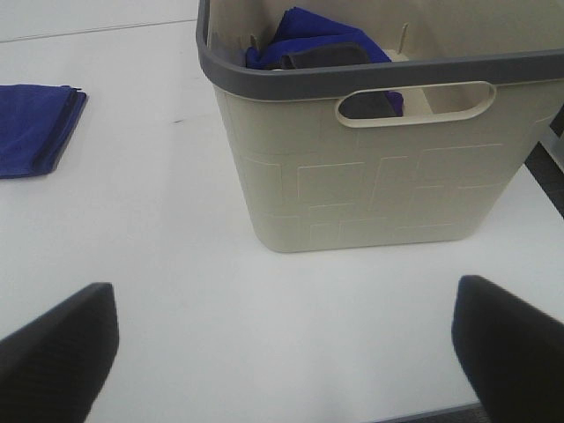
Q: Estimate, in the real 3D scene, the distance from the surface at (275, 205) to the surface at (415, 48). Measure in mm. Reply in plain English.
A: Just about 354 mm.
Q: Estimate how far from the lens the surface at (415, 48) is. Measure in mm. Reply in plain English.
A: About 576 mm from the camera.
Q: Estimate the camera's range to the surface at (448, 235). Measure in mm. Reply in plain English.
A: Maybe 401 mm.
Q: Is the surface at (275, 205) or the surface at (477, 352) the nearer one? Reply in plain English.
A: The surface at (477, 352) is closer.
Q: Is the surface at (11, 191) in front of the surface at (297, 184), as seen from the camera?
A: No.
